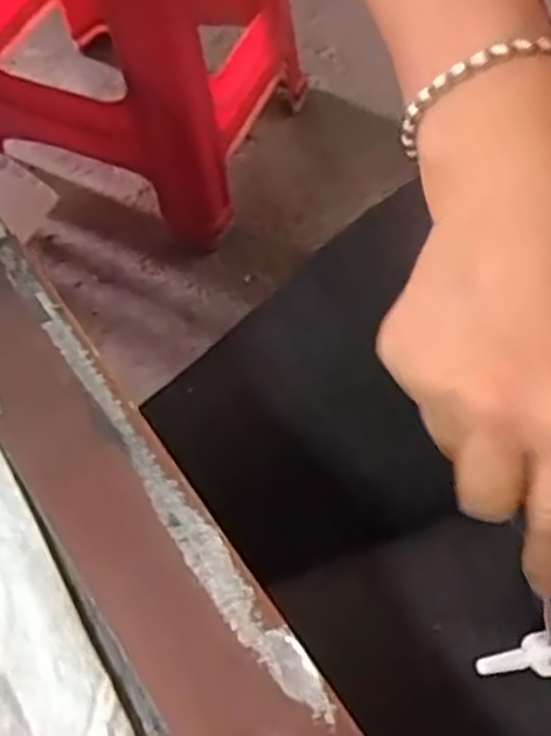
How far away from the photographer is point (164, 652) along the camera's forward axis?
22.5 cm

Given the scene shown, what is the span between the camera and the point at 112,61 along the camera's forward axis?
1.492 metres

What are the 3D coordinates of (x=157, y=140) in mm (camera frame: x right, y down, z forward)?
(-152, -299, 1118)

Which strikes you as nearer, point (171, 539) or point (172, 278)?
point (171, 539)

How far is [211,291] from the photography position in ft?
3.715

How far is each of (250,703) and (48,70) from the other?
1.431 meters

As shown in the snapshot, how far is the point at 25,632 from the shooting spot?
22.8cm

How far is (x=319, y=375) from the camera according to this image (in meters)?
0.392

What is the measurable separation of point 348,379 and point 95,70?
128.6 centimetres

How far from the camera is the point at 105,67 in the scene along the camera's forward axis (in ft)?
4.918

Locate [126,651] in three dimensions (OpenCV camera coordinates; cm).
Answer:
(-3.8, 7.4, 22.6)

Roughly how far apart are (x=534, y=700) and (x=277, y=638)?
0.417 ft

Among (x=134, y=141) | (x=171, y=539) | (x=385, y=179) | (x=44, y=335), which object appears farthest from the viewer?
(x=385, y=179)

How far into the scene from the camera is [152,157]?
113.5 centimetres

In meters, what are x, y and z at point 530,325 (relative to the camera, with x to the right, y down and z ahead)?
(0.071, -0.012, 0.223)

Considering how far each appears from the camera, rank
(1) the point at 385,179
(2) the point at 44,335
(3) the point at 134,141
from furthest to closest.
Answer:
1. (1) the point at 385,179
2. (3) the point at 134,141
3. (2) the point at 44,335

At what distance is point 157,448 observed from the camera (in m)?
0.255

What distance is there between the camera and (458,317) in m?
0.236

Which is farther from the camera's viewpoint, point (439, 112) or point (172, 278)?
point (172, 278)

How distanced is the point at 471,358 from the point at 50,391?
0.130m

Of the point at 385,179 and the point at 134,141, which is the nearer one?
the point at 134,141

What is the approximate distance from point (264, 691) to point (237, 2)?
1.170 meters

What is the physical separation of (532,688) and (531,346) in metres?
0.143
